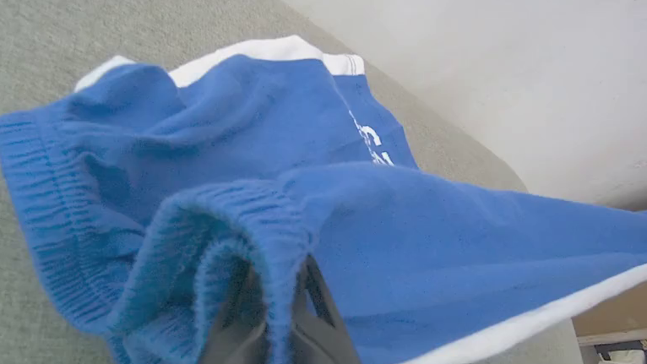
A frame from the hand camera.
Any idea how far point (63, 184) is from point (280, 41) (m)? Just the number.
0.193
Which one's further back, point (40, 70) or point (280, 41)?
point (280, 41)
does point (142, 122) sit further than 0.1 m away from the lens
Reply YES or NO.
YES
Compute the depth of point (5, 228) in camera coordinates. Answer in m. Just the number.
0.127
